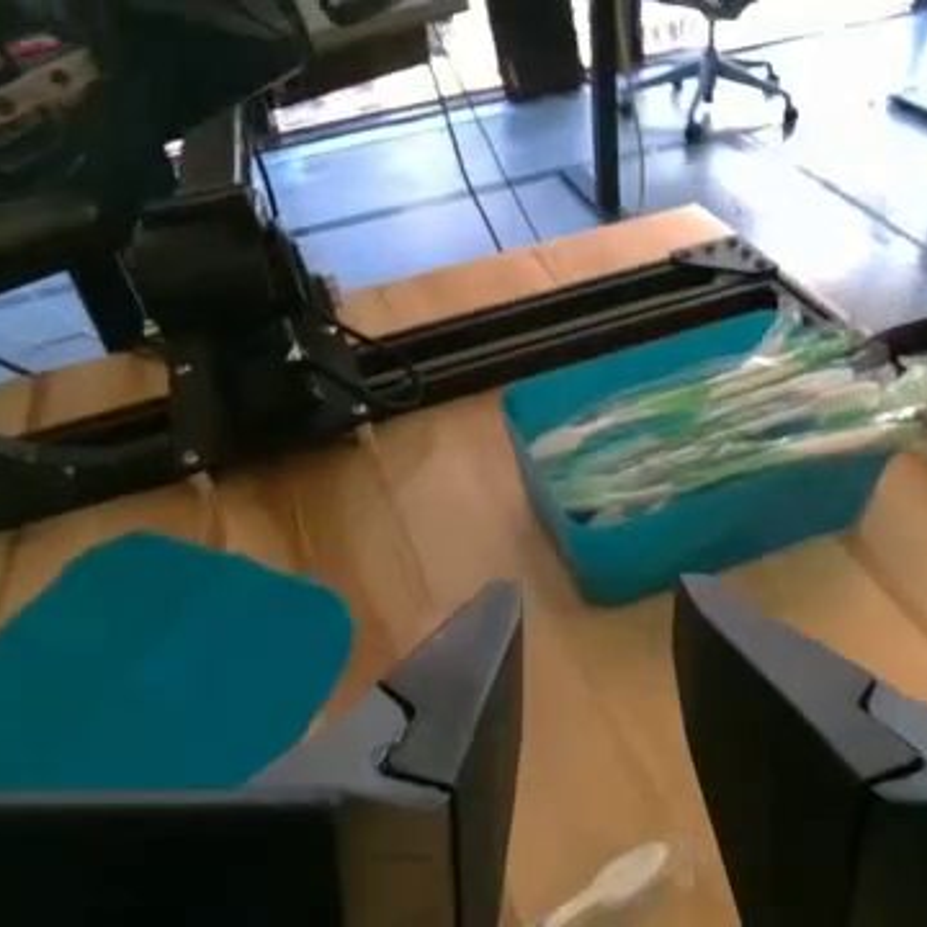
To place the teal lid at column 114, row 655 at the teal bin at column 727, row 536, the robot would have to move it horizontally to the right in the image.
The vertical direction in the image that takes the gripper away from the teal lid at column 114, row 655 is up.
